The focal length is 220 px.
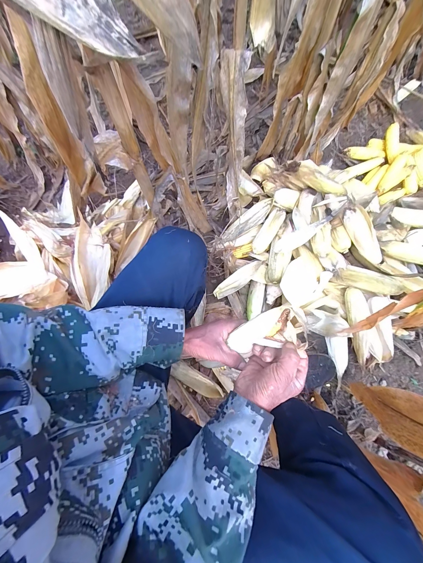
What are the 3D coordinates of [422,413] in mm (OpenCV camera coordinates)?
(375, 234, 389)

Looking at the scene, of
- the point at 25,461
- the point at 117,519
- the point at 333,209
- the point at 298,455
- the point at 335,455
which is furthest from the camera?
the point at 333,209

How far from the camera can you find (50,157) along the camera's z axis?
101.9 cm

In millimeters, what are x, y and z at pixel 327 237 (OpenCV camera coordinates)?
(396, -152, 750)

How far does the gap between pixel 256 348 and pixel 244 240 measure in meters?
0.581

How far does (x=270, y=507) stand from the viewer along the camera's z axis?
303mm

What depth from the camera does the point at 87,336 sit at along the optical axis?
1.122ft

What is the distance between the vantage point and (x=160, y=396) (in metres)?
0.373

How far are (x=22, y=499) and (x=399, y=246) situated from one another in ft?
3.523

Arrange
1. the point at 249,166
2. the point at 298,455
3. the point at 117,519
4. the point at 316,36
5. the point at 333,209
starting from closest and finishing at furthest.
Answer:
the point at 117,519 < the point at 298,455 < the point at 316,36 < the point at 333,209 < the point at 249,166

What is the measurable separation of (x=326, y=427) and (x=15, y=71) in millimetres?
1405

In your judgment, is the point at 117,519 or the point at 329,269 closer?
the point at 117,519

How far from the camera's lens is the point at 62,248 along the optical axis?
54.4 centimetres

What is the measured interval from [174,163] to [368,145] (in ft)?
3.445

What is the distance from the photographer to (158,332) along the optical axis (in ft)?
1.195

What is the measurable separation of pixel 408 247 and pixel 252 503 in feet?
3.129

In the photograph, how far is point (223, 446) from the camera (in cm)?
29.9

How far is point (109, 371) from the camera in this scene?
0.342 m

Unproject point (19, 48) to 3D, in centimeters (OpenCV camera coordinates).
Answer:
(-30.7, -37.4, 35.0)

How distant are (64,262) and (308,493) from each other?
818mm

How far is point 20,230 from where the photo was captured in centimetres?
63.7

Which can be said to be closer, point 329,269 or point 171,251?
point 171,251

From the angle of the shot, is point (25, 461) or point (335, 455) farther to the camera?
point (335, 455)
